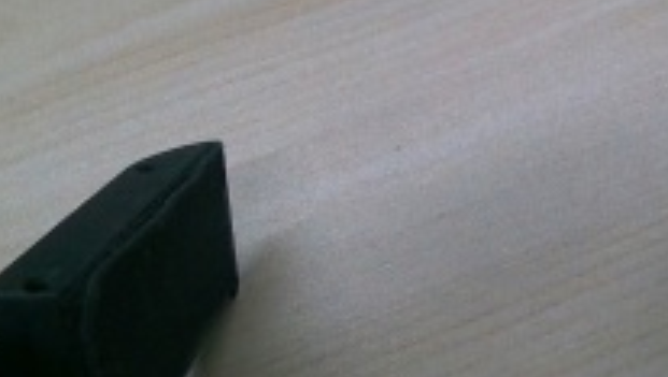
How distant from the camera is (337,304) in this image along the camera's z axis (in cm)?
10.8

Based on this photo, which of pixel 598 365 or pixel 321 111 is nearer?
pixel 598 365

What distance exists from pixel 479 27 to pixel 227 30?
0.046m

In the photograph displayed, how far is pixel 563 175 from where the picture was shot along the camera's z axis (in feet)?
0.358

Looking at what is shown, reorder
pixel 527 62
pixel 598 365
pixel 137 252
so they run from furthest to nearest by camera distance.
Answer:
1. pixel 527 62
2. pixel 598 365
3. pixel 137 252

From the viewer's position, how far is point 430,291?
0.347 feet

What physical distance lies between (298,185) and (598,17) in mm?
61

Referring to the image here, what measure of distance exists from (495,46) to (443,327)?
50 millimetres

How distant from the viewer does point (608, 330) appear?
99mm

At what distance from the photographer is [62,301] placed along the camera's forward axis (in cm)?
6.7

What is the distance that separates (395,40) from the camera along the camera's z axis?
124 millimetres

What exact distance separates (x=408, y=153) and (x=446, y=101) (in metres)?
0.012

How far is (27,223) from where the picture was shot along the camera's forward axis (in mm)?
121

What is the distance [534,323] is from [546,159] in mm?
27

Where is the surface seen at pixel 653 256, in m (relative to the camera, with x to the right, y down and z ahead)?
(0.049, 0.011, 0.102)

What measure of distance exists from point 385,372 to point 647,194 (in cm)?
4.9

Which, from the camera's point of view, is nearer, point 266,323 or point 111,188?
point 111,188

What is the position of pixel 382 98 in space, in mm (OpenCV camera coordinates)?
(9, -16, 120)

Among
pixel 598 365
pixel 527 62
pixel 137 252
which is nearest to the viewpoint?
pixel 137 252

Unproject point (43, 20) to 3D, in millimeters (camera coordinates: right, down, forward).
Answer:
(-52, -31, 138)

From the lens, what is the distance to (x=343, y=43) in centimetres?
12.6

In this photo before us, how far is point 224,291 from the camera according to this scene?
0.106 m
